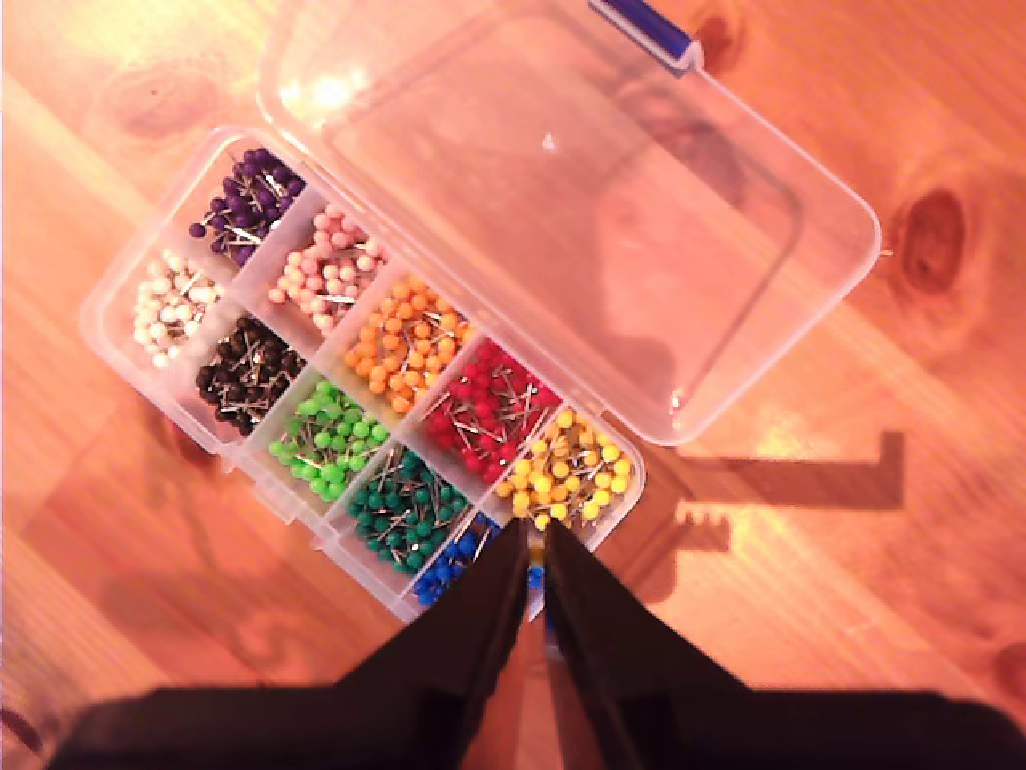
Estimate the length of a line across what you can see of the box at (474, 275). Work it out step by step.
Actual size ≈ 13.1 cm
Endpoints: (260, 92), (669, 443)
Apparent size = √((669 − 260)² + (443 − 92)²) = 539 px
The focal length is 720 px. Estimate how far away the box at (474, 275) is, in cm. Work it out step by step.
Distance from the camera = focal length × actual size / apparent size = 720 × 13.1 / 539 = 17.5 cm
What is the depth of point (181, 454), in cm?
19.0
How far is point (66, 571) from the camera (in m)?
0.195
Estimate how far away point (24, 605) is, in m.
0.197
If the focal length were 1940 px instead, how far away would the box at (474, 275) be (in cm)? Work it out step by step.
Distance from the camera = focal length × actual size / apparent size = 1940 × 13.1 / 539 = 47.2 cm
